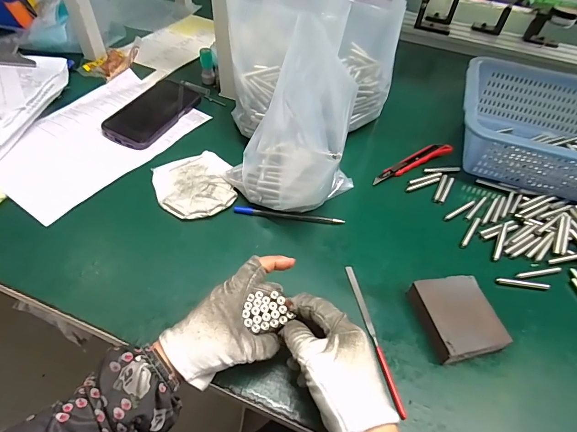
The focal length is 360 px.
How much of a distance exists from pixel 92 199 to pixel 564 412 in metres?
0.565

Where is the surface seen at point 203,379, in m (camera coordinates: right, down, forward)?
(-0.073, 0.140, 0.307)

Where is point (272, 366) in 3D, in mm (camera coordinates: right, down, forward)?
(-16, 146, 346)

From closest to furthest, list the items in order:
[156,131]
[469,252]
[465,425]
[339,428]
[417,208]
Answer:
[339,428]
[465,425]
[469,252]
[417,208]
[156,131]

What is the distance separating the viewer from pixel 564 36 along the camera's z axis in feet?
3.349

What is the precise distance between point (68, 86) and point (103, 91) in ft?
0.208

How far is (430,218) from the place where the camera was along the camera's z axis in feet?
1.589

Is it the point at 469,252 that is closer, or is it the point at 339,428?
the point at 339,428

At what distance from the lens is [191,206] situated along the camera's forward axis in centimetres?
45.2

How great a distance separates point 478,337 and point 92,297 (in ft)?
1.284

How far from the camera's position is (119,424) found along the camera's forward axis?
26.1 cm

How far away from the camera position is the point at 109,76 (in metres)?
0.648

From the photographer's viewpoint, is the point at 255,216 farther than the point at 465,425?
Yes

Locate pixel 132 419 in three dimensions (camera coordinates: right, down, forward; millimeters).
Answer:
(-114, 149, 263)

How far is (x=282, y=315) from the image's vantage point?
0.320m

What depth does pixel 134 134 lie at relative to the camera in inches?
21.61

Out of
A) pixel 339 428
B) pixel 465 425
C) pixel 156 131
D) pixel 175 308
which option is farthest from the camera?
pixel 156 131

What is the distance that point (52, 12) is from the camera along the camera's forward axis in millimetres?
656

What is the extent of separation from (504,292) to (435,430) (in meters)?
0.182

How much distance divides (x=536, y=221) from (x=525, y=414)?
10.23 inches

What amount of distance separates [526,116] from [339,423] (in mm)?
625

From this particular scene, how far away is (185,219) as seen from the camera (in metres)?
0.449
